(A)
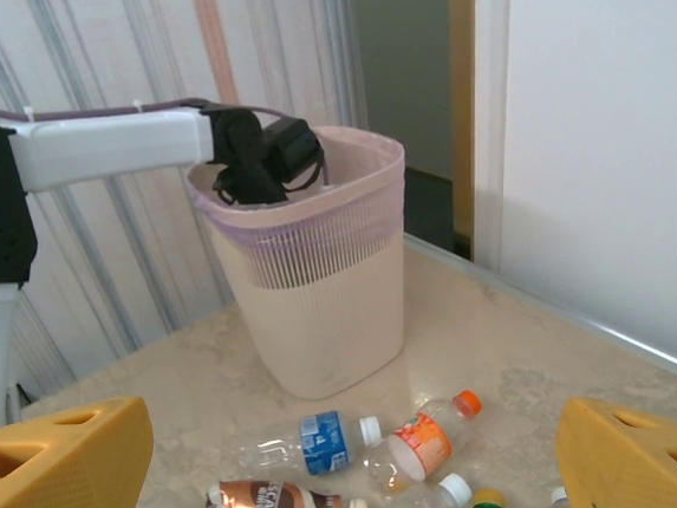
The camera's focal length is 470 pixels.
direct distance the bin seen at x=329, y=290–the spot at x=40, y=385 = 57.0 centimetres.
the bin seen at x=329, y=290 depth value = 54.6 centimetres.
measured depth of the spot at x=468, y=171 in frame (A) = 87.8 centimetres.
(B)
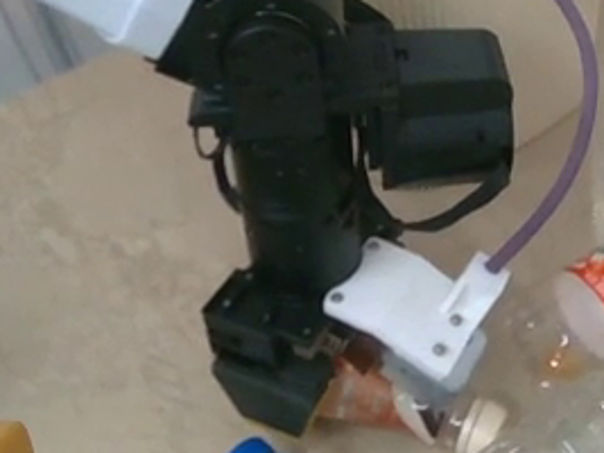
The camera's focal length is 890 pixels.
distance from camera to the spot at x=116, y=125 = 72.9 centimetres.
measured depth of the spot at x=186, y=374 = 56.1 centimetres.
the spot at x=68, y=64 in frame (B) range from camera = 86.4 centimetres.
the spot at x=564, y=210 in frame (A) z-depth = 74.3 centimetres.
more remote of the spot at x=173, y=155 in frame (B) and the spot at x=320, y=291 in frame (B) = The spot at x=173, y=155 in frame (B).
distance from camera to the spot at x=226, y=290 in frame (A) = 93.4 centimetres.
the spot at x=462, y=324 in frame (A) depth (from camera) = 72.6 centimetres.
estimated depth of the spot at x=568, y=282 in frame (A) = 79.3 centimetres.
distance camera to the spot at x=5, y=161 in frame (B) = 72.6 centimetres.
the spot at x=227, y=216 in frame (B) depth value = 63.9 centimetres.
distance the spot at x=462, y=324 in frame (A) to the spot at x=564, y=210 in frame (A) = 24.9 centimetres.
